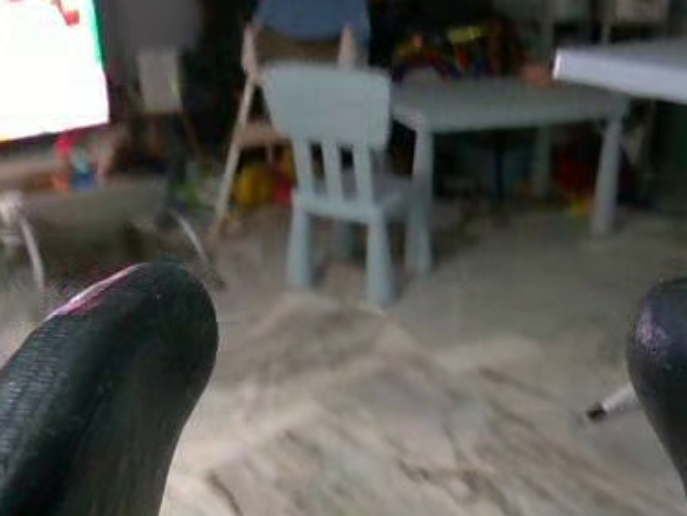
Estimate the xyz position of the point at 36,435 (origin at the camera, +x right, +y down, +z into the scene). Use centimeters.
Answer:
(-2.5, 1.4, 6.1)

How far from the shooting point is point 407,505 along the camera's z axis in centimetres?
131.9

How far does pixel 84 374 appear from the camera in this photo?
0.07 m

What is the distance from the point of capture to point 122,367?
2.87 inches

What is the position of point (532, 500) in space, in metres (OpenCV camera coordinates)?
(0.334, 0.428, 1.318)

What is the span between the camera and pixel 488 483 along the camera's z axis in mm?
1364

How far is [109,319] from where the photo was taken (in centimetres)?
7.7

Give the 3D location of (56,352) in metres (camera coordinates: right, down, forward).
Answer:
(-0.026, 0.009, 0.070)

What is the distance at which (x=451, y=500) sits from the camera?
52.19 inches

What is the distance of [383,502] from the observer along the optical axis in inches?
52.22

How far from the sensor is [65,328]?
0.243ft

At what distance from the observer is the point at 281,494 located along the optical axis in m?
1.35
